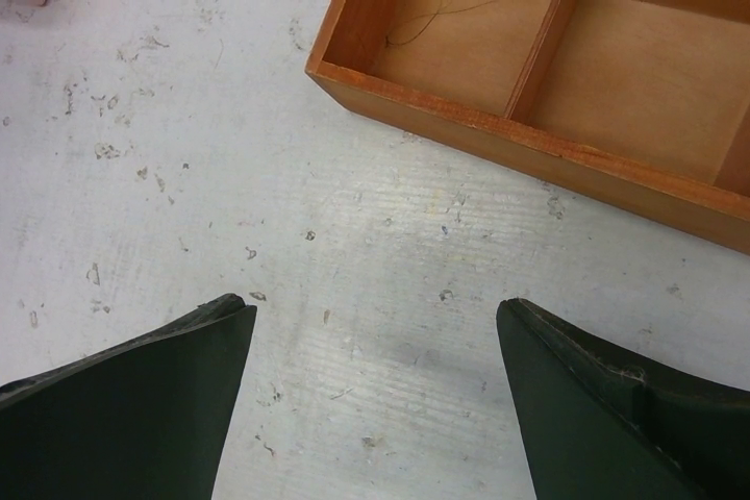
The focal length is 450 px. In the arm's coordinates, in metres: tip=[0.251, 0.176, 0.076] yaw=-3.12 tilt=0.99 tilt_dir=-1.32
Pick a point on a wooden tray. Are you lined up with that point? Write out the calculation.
Wooden tray: at (647, 101)
Going straight down, the gripper lands at: (424, 298)
Error right in the picture: about 0.099 m
Error up in the picture: about 0.085 m
Picture right, in the arm's axes = (cos(yaw), sin(yaw)) = (cos(-3.12), sin(-3.12)) = (-1.000, -0.022)
Picture up, in the arm's axes = (-sin(yaw), cos(yaw)) = (0.022, -1.000)
Move = error right * picture right + error up * picture up = 0.099 * (-1.000, -0.022) + 0.085 * (0.022, -1.000) = (-0.097, -0.087) m
New position = tip + move = (0.251, 0.176) + (-0.097, -0.087) = (0.154, 0.089) m
Length of the move = sqrt((-0.097)^2 + (-0.087)^2) = 0.130 m
Lined up (within 0.02 m)? 0.130 >= 0.02, so no
